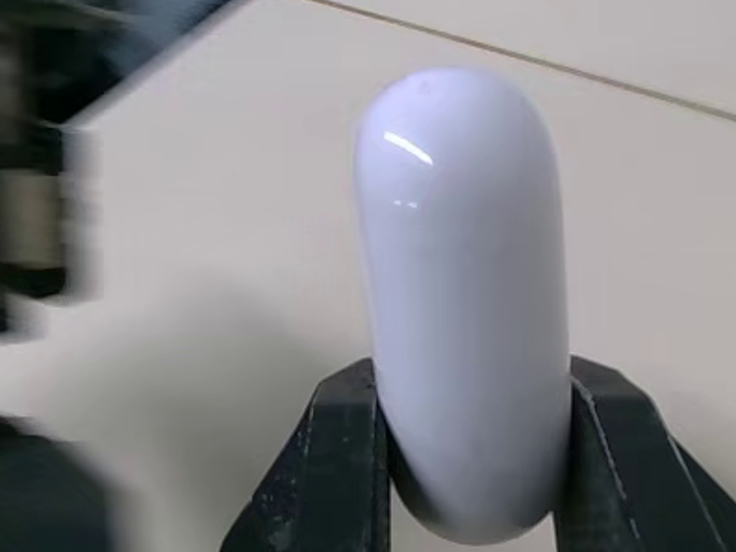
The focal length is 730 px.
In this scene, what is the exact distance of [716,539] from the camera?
6.1 cm

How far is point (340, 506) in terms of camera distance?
63 mm

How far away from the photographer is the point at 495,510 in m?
0.073

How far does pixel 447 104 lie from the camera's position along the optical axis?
69 millimetres

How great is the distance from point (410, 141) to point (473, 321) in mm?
18

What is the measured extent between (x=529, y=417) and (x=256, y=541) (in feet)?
0.094

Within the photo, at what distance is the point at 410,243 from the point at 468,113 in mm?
13

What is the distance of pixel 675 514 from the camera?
0.202 feet

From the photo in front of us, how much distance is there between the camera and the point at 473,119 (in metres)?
0.068

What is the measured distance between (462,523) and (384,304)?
0.024 metres

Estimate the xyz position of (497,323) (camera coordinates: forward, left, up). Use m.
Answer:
(0.069, -0.012, -0.005)

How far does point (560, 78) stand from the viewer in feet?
1.036

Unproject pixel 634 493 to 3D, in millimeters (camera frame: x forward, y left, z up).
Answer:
(62, -24, -19)

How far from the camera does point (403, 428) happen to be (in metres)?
0.074

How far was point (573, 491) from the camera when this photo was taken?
7.5cm

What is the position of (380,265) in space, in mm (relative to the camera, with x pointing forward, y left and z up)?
(72, -1, 1)

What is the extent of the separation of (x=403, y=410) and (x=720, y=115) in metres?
0.229
